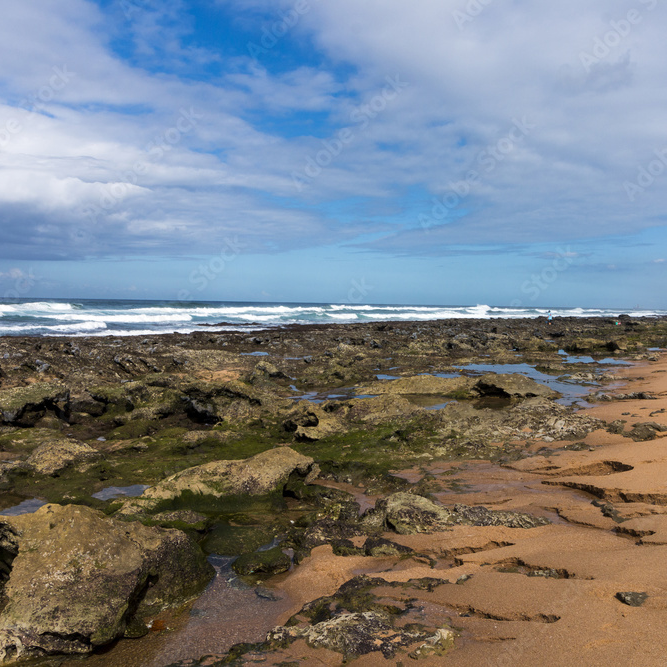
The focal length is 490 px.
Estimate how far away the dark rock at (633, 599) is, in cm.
403.1
